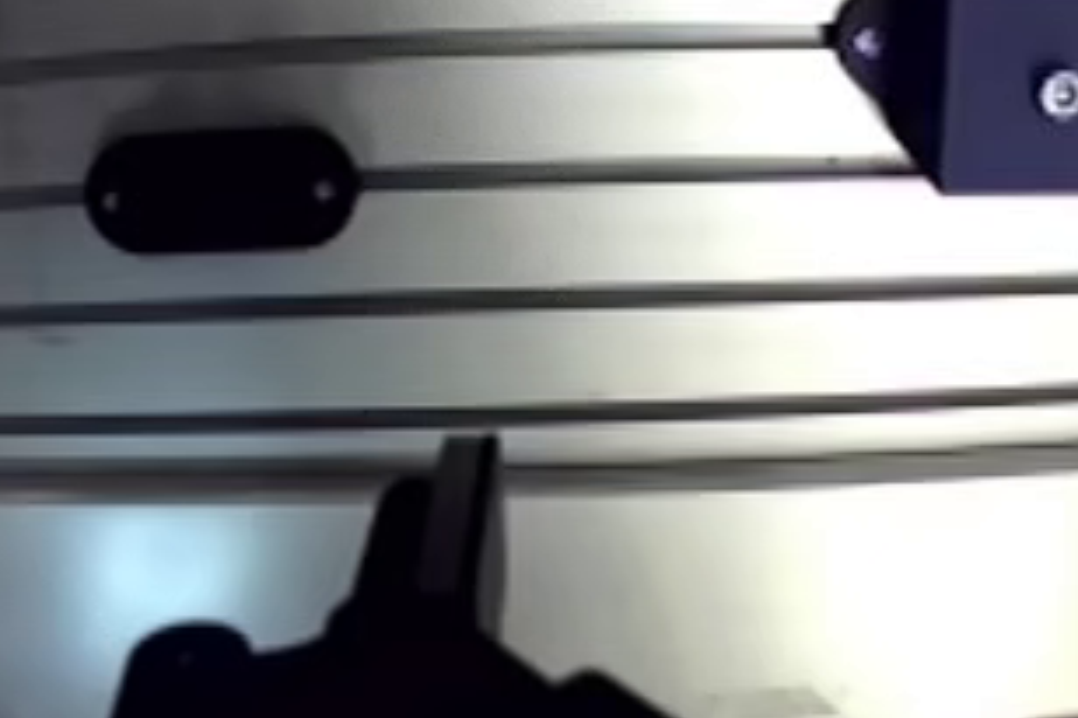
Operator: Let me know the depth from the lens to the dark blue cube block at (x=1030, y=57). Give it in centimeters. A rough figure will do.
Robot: 41 cm
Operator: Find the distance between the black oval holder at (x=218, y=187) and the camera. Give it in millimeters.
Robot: 471 mm
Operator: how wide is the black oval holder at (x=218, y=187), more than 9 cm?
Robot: no
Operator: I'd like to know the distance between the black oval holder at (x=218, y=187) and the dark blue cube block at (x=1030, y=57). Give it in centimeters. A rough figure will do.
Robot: 28 cm
